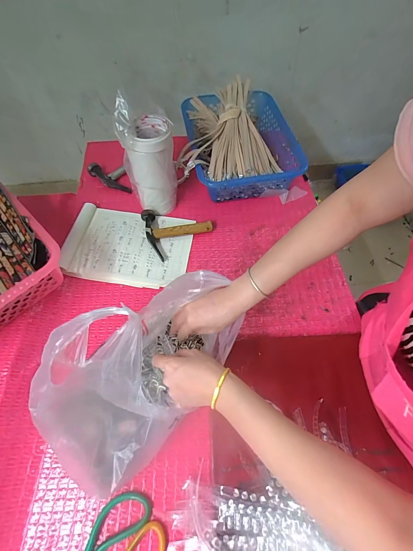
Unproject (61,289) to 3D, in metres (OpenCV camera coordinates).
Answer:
(-0.311, 0.031, 0.578)

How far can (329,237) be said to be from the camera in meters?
0.357

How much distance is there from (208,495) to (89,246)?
530 mm

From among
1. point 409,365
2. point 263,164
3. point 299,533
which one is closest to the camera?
point 409,365

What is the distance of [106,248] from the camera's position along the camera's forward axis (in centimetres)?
62.8

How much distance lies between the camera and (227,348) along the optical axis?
41.6 centimetres

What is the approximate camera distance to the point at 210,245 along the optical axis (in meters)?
0.640

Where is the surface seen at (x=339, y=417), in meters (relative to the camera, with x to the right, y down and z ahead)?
(0.216, 0.231, 0.438)

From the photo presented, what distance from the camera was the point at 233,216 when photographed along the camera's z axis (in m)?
0.684

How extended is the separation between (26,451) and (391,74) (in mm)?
1849

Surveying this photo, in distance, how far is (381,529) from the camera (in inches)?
7.53

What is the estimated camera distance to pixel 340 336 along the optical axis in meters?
0.521

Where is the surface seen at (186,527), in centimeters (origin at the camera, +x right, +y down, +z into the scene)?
(-2.9, 36.4, 38.9)

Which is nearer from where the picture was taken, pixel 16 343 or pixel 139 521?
pixel 139 521

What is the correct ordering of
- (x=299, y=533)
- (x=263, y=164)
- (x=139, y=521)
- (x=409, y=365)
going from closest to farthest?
(x=409, y=365), (x=299, y=533), (x=139, y=521), (x=263, y=164)

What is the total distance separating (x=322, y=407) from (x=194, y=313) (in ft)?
0.878

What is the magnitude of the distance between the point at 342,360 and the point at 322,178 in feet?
5.570

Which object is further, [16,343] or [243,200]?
[243,200]

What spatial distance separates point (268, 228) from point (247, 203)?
95 mm

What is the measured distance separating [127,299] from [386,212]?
475mm

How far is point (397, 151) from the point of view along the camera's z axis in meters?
0.258

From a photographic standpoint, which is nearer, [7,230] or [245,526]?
[245,526]

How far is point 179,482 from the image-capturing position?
1.371ft
